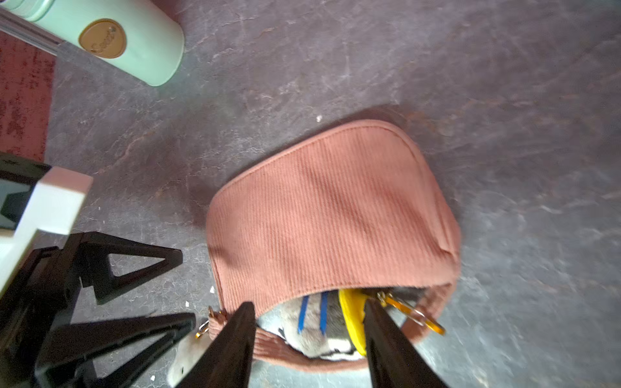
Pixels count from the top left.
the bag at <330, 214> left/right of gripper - right
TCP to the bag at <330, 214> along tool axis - 107 millimetres
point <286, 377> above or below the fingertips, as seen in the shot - below
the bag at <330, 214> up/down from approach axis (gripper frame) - down: 21 millimetres
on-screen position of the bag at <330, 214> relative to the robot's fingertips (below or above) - above
